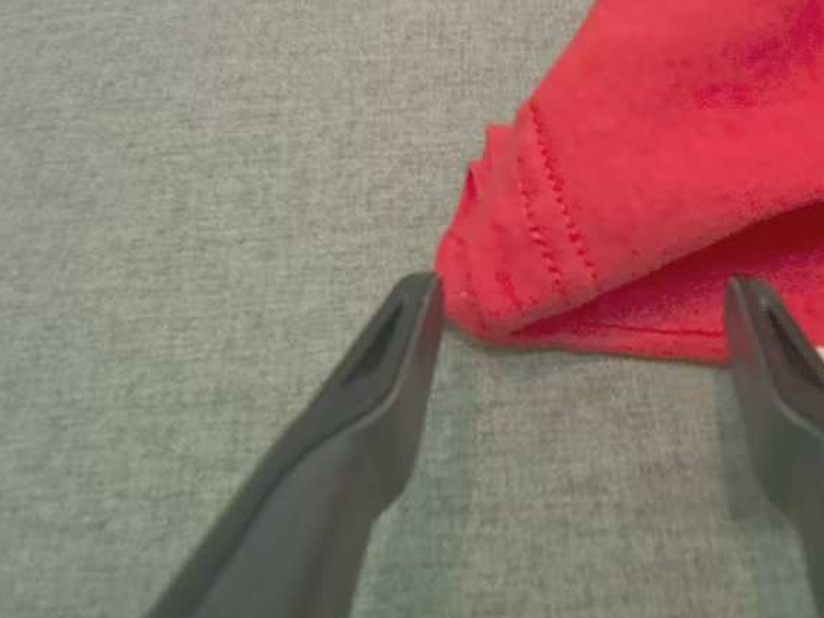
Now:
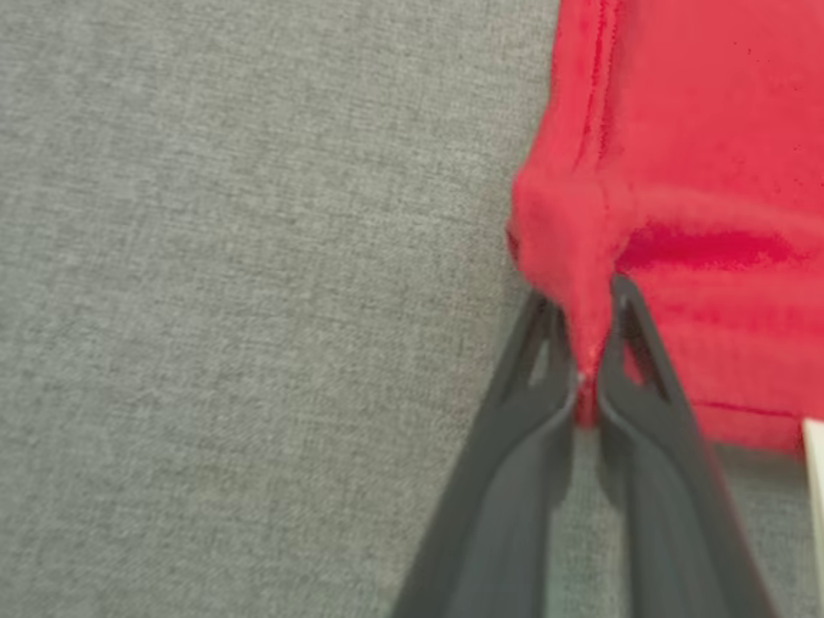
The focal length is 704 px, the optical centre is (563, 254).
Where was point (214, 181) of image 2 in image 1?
out of view
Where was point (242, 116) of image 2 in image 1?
[32, 388]
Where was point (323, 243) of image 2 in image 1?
[148, 544]
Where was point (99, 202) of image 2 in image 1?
out of view
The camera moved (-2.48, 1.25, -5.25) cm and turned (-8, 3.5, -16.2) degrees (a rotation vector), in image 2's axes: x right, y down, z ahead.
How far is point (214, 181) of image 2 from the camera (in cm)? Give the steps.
In image 1: out of view, so can't triangulate
Estimated depth: about 16.1 cm
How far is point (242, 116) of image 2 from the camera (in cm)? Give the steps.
In image 1: (32, 388)
Lens distortion: too large to triangulate
Estimated depth: about 16.9 cm
